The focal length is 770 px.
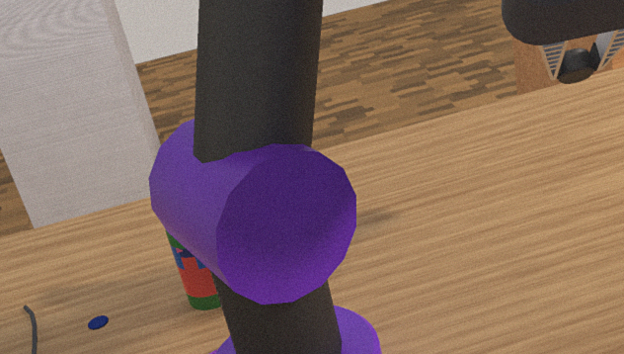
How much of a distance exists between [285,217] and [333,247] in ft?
0.147

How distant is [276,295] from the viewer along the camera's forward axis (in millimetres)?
478

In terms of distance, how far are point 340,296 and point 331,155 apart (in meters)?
0.299

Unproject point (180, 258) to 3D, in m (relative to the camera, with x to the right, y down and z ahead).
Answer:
(-0.117, 0.072, 0.687)

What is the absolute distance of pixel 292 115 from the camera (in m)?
0.468

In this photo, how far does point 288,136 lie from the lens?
0.470 meters

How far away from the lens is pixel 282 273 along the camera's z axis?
0.476 metres

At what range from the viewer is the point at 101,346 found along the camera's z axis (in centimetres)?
69.1

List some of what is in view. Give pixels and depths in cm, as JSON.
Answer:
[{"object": "cylinder", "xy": [576, 66], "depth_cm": 63.1}]

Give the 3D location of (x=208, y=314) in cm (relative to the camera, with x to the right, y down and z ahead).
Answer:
(-9.4, 12.5, 70.0)

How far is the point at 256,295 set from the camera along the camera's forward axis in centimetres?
47.0

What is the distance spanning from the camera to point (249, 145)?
463 millimetres

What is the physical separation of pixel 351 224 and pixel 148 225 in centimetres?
44.4

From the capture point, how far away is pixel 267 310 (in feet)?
1.660
